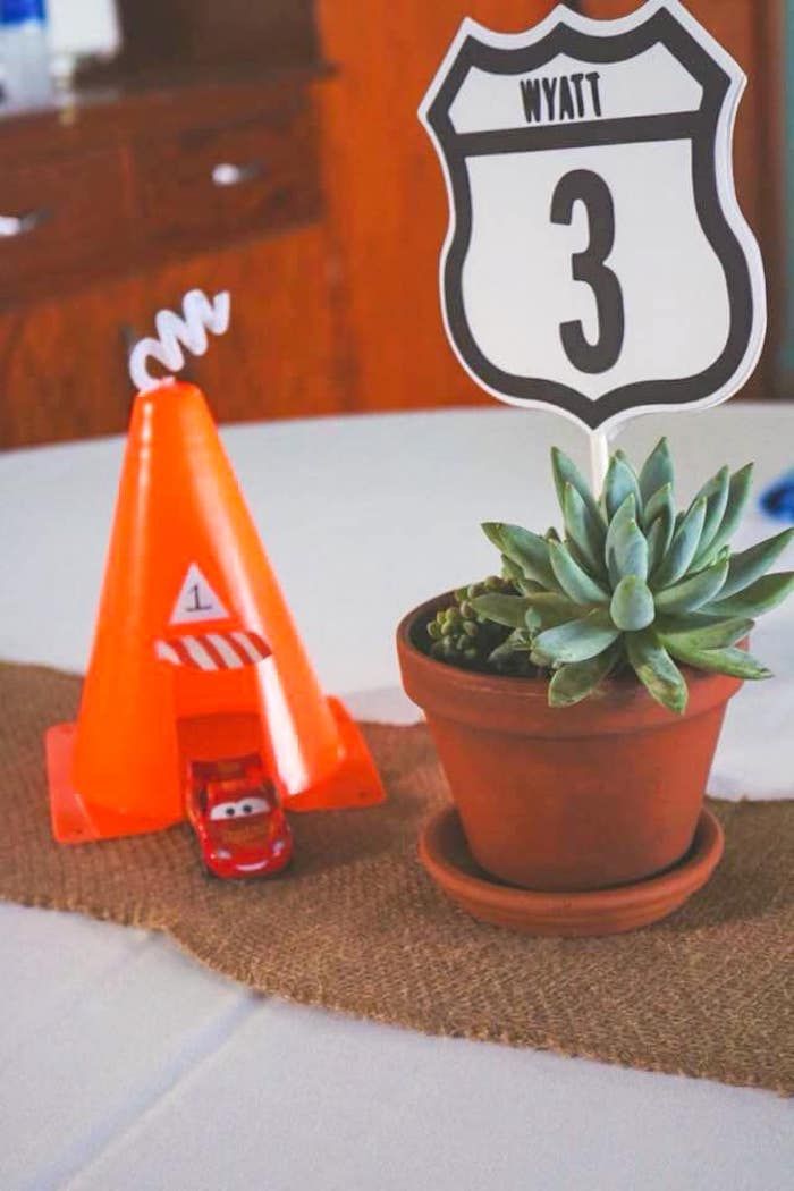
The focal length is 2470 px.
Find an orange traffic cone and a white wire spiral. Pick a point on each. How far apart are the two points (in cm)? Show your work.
Orange traffic cone: pixel (193, 650), depth: about 96.8 cm
White wire spiral: pixel (178, 336), depth: about 94.5 cm
Offset in the image plane: about 12.1 cm
Depth offset = 96.8 - 94.5 = 2.3 cm
Distance = sqrt(offset in the image plane^2 + depth offset^2) = sqrt(12.1^2 + 2.3^2) = 12.3 cm
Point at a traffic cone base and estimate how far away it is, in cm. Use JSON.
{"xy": [117, 824], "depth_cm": 95.6}
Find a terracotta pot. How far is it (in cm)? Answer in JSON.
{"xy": [567, 769], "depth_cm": 83.3}
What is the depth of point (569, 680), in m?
0.798
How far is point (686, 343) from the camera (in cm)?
84.8
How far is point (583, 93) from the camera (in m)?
0.837
